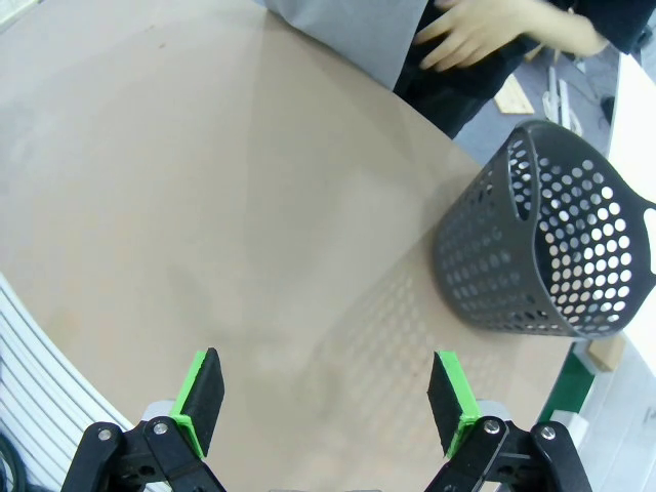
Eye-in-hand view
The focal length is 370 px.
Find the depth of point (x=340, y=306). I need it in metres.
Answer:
Around 0.448 m.
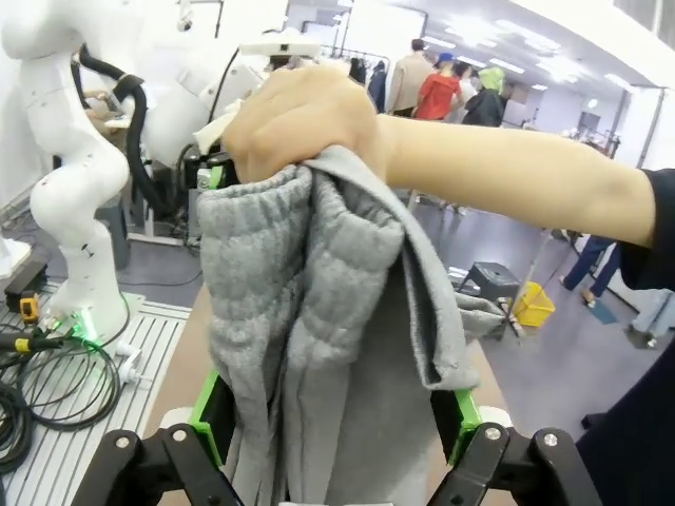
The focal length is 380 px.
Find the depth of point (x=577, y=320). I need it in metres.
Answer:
Around 2.563 m.
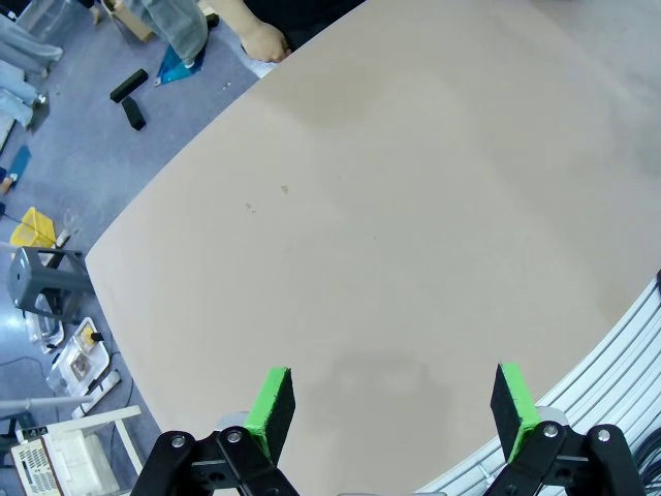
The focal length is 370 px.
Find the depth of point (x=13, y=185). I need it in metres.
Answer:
Around 2.149 m.
